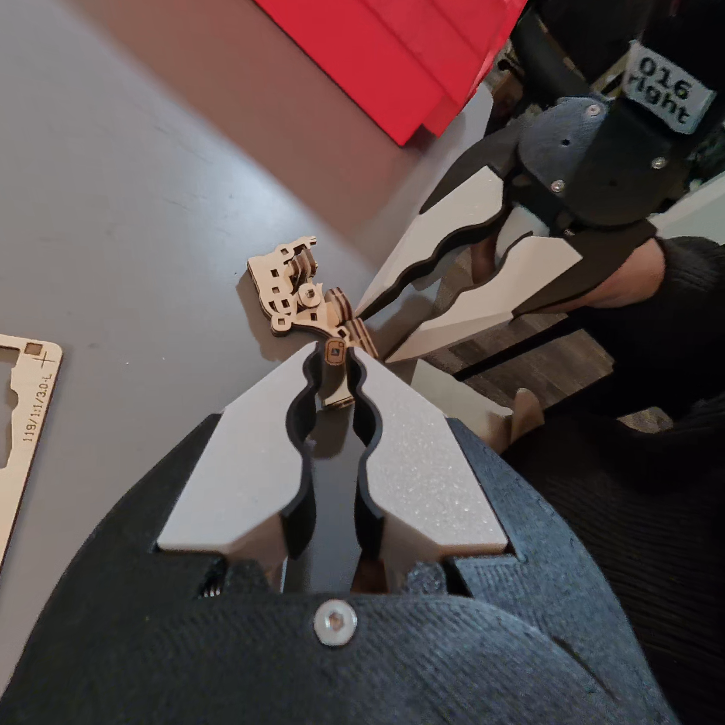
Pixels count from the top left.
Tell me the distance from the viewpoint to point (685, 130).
0.17 meters
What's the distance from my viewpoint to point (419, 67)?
0.26 meters
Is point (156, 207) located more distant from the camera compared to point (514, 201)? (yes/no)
No
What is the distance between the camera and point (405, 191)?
0.29 meters
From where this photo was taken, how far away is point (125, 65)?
0.18 meters
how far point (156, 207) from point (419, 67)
0.21 meters
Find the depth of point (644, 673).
0.05 meters
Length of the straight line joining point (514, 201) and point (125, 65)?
0.22 meters
